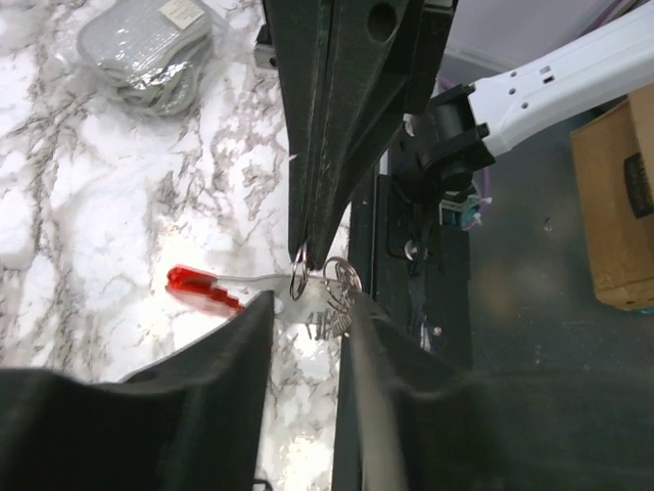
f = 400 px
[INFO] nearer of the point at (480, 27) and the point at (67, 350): The point at (67, 350)
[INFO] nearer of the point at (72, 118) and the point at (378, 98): The point at (378, 98)
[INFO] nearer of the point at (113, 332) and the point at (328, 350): The point at (113, 332)
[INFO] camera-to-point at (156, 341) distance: 37 cm
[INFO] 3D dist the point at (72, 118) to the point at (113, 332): 23 cm
